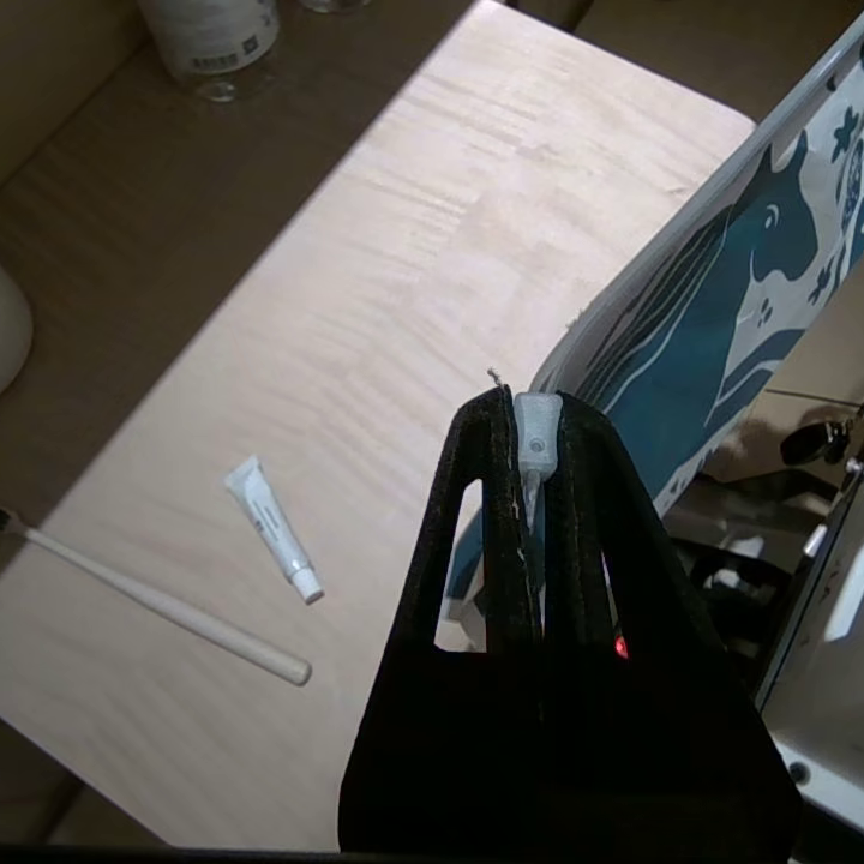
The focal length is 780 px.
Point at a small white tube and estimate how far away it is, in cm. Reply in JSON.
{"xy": [275, 528], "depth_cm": 35.1}
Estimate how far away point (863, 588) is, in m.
0.415
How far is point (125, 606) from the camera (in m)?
0.347
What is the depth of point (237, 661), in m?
0.339
